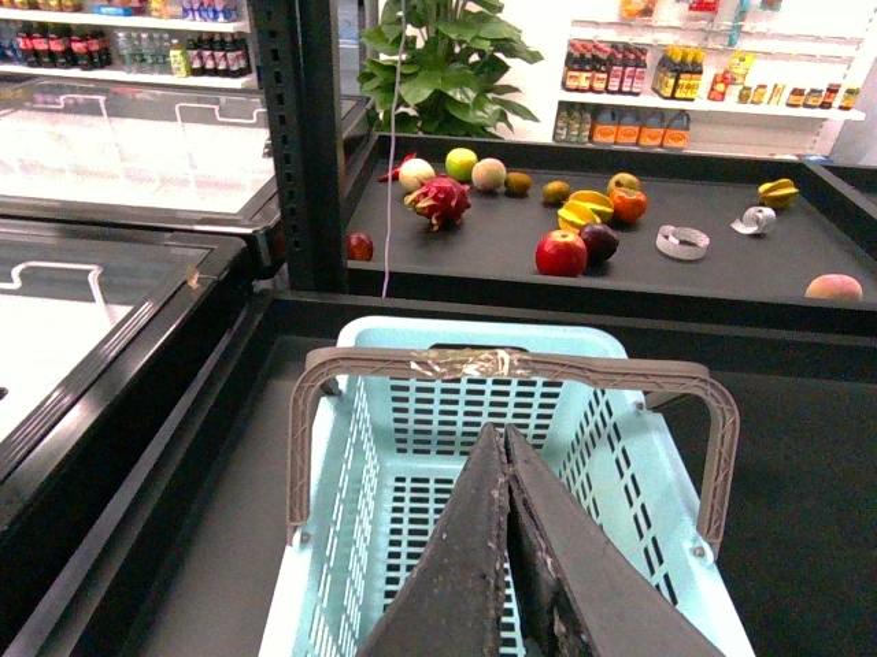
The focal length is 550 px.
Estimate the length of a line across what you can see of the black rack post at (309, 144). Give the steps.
Real size ≈ 9.1 cm
Opposite edges: (273, 146), (340, 143)
Size in the image = sqrt((340 - 273)^2 + (146 - 143)^2) = 67 px
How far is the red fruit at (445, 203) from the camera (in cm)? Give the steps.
Real size ≈ 10.7 cm
Opposite edges: (425, 183), (460, 218)
Size in the image = sqrt((460 - 425)^2 + (218 - 183)^2) = 49 px
Distance from the camera = focal length * real size / size in the image = 550 * 10.7 / 49 = 120.1 cm
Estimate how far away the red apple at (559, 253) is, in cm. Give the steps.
Real size ≈ 9.5 cm
Opposite edges: (536, 253), (587, 253)
Size in the image = 587 - 536 = 51 px
Distance from the camera = focal length * real size / size in the image = 550 * 9.5 / 51 = 102.5 cm
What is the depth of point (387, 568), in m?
0.57
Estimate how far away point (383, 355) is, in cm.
35.1
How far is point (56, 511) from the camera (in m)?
0.46
